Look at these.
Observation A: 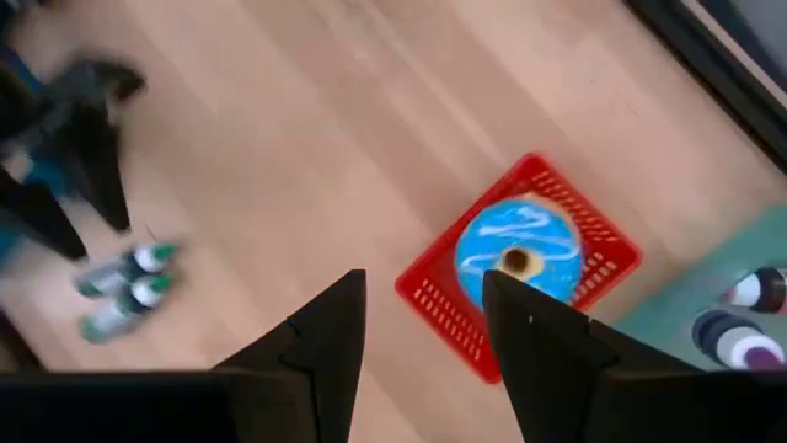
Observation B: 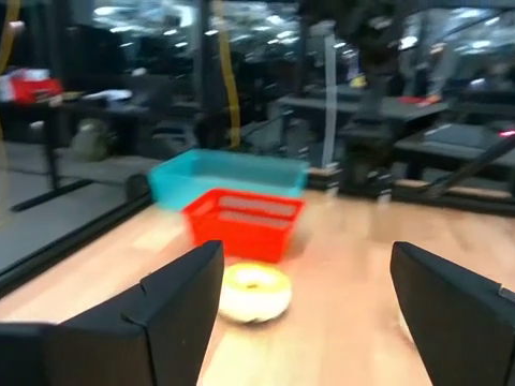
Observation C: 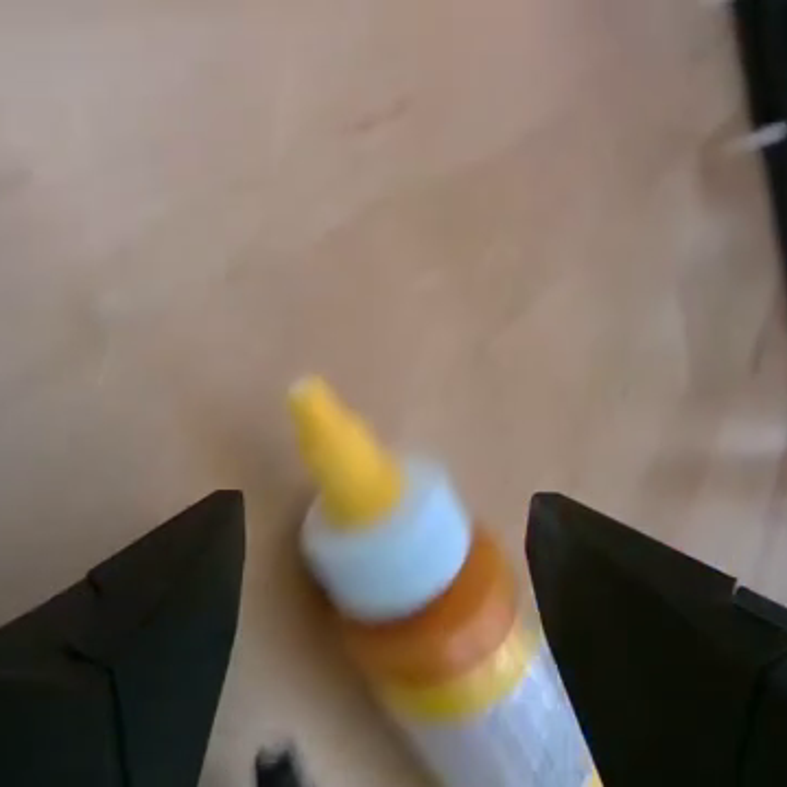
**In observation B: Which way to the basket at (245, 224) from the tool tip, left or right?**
left

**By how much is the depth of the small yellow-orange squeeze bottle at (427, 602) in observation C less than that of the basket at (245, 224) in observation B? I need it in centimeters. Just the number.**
34

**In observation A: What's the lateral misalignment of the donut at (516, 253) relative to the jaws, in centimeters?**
7 to the right

